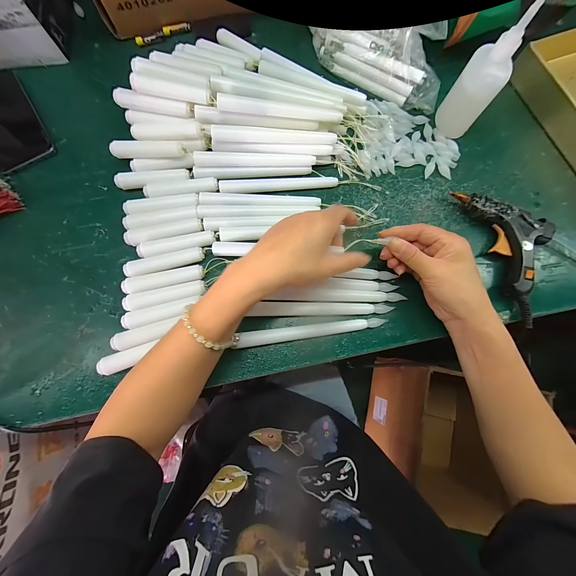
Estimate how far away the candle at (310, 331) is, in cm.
29.0
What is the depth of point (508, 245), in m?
0.294
